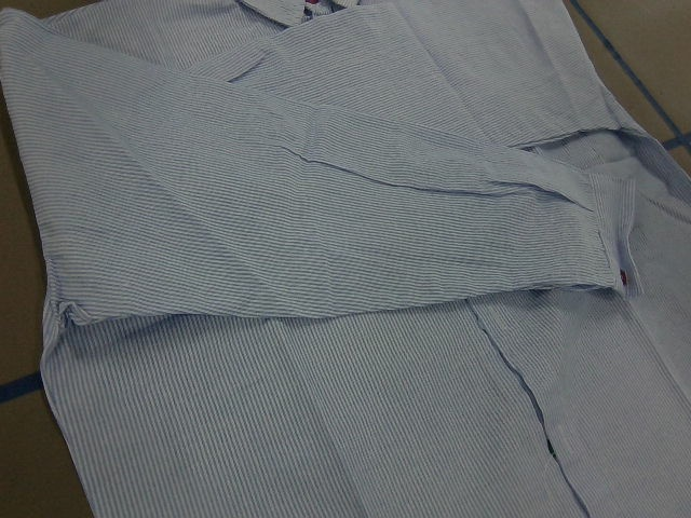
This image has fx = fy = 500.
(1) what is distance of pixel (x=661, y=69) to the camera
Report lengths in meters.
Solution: 0.550 m
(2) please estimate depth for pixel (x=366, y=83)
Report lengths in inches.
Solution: 16.8 in
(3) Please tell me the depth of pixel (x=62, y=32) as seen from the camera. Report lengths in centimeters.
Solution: 37.7 cm
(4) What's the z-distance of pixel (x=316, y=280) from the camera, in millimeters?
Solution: 338 mm
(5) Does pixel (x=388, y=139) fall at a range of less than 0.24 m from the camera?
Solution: no
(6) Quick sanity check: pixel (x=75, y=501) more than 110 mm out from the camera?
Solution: yes
